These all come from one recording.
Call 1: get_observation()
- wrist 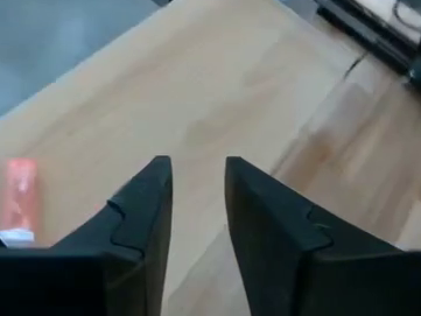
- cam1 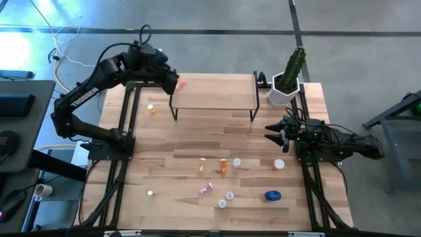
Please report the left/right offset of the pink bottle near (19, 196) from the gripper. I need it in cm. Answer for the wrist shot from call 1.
12.6 cm to the left.
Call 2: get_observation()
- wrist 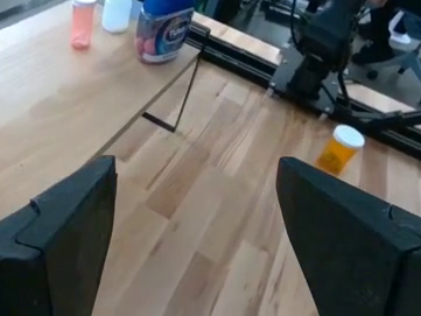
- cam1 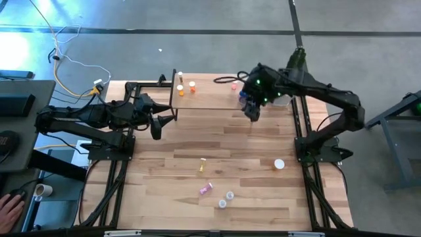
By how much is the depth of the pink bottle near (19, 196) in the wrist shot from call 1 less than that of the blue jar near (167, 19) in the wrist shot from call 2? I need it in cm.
12.4 cm.
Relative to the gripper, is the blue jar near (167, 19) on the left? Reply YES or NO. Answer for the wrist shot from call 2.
YES.
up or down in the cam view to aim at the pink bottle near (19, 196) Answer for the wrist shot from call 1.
Down.
